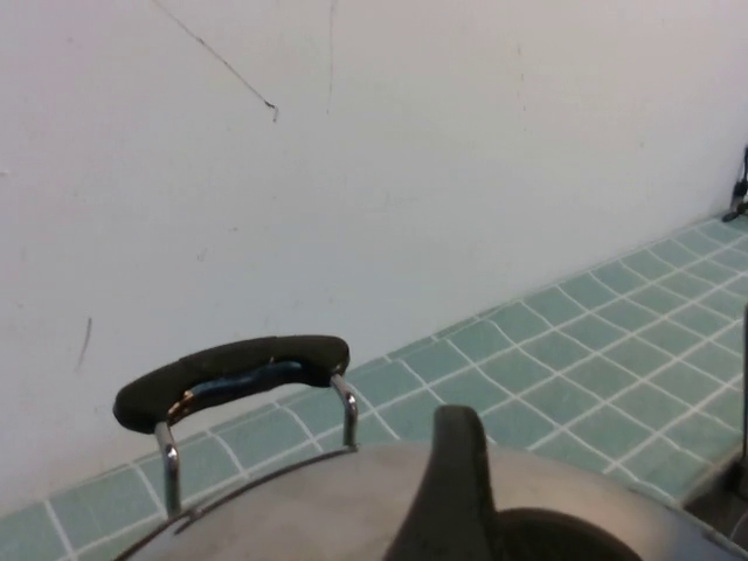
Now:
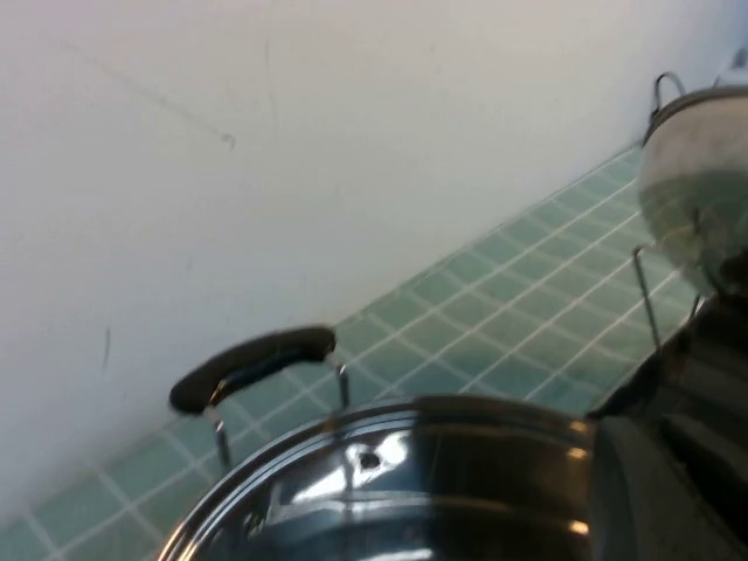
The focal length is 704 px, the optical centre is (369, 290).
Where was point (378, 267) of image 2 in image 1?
[417, 304]
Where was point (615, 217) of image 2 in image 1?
[690, 291]
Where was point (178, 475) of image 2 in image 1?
[140, 521]
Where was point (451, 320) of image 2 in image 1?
[493, 380]
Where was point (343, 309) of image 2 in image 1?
[369, 347]
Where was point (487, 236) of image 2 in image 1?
[544, 290]
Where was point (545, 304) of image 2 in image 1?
[605, 377]
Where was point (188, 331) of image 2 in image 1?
[182, 346]
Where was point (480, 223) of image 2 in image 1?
[539, 274]
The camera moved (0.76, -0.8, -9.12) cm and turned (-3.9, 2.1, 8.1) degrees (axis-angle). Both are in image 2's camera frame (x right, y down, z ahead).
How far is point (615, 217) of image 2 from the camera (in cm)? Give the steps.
Match in image 1: (690, 291)
Lens distortion: small
Without the rotation = (690, 291) rotated by (3.9, -2.1, -8.1) degrees = (654, 201)
Shift in x = 654 - 615 = 39 px
Pixels from centre = 654 - 369 = 285 px
Depth = (focal length · move right - pixels from centre · move ahead) / shift = (704 · 0.76 - 285 · (-9.12)) / 39 = (535.04 - (-2599.2)) / 39 = 3134.24 / 39 = 80.4 cm
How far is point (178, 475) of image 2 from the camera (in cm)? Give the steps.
Match in image 1: (140, 521)
Lens distortion: small
Without the rotation = (140, 521) rotated by (3.9, -2.1, -8.1) degrees = (148, 503)
Shift in x = 148 - 178 = -30 px
Pixels from centre = 148 - 369 = -221 px
Depth = (focal length · move right - pixels from centre · move ahead) / shift = (704 · 0.76 - (-221) · (-9.12)) / (-30) = (535.04 - 2015.52) / (-30) = -1480.48 / (-30) = 49.3 cm
